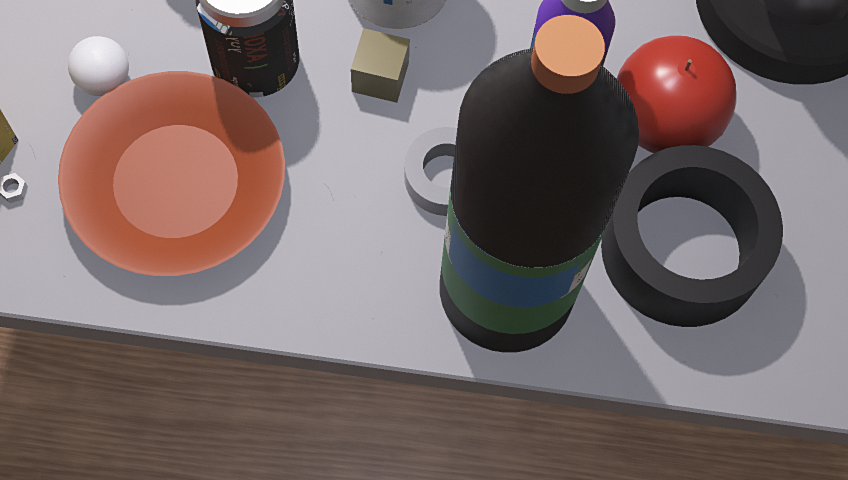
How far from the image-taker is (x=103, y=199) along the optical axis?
86.1 cm

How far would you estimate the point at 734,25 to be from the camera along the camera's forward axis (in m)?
0.893

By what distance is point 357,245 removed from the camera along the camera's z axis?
0.863 m

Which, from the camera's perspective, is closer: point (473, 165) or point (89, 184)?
point (473, 165)

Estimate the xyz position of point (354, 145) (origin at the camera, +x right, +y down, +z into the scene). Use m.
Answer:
(-0.047, -0.064, 0.889)

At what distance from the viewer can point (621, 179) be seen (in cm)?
62.9

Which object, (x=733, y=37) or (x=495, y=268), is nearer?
(x=495, y=268)

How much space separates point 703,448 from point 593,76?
95.4 centimetres

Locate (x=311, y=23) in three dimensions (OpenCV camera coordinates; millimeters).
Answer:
(-79, -152, 923)

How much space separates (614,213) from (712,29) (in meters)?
0.178

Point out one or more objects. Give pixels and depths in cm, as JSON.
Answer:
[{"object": "ball", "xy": [98, 65], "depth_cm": 86.4}]

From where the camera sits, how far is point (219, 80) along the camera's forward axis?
882 millimetres

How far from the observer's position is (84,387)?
1451 mm

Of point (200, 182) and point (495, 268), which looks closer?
point (495, 268)

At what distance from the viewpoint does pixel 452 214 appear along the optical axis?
28.05 inches

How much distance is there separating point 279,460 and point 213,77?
64.6 centimetres

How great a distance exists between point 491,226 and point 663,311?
8.31 inches

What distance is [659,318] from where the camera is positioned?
0.843 metres
